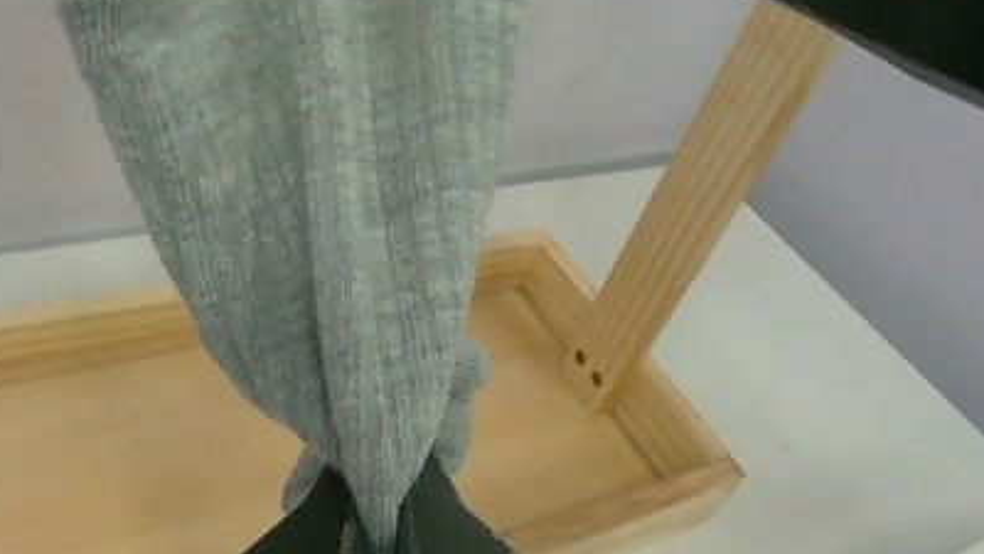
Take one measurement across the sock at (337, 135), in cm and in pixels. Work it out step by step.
Physical size: about 4.9 cm
Edge pixels: (96, 106), (501, 156)
Size in pixels = sqrt((501 - 96)^2 + (156 - 106)^2) = 408 px
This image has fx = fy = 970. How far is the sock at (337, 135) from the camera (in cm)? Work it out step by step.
Distance = focal length * physical size / size in pixels = 970 * 4.9 / 408 = 11.6 cm
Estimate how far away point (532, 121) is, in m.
0.85
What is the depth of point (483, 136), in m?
0.12
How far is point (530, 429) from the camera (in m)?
0.64
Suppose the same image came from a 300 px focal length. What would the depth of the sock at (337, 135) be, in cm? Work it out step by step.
Distance = focal length * physical size / size in pixels = 300 * 4.9 / 408 = 3.6 cm
